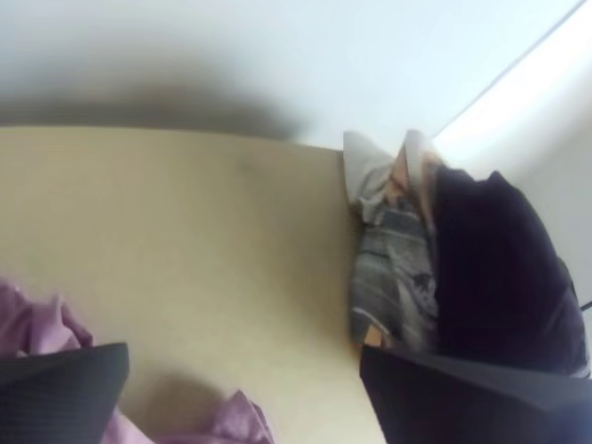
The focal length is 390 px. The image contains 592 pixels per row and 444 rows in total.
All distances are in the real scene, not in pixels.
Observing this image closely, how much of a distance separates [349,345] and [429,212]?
14.5 cm

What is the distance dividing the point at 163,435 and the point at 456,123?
2.880 feet

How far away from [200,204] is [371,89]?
0.43 metres

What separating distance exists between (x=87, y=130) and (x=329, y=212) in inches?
9.93

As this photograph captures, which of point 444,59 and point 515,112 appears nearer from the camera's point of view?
point 444,59

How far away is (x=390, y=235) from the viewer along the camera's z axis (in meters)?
0.37

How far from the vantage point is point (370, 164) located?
0.45 m

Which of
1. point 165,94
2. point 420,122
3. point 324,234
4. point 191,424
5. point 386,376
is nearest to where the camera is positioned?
point 386,376

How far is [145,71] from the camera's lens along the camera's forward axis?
16.26 inches

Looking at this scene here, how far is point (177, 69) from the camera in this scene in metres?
0.43

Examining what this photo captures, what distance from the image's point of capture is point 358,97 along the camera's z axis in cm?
63.9

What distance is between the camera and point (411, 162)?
391mm

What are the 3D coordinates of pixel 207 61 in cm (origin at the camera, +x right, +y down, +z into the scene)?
(-10.3, -19.9, 44.5)

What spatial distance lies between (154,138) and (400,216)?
238 mm

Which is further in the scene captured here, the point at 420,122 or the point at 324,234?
the point at 420,122

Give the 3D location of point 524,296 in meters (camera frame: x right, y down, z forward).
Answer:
(0.200, 0.059, 0.297)

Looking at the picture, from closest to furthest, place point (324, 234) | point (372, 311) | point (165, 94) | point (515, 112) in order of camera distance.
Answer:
point (372, 311)
point (324, 234)
point (165, 94)
point (515, 112)

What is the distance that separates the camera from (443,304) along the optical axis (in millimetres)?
331

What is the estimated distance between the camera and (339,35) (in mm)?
495

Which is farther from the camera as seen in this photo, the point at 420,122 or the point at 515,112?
the point at 515,112

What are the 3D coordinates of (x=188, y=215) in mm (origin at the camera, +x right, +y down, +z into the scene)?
(-85, -6, 306)

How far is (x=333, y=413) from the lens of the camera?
0.28 m

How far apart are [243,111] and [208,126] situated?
56mm
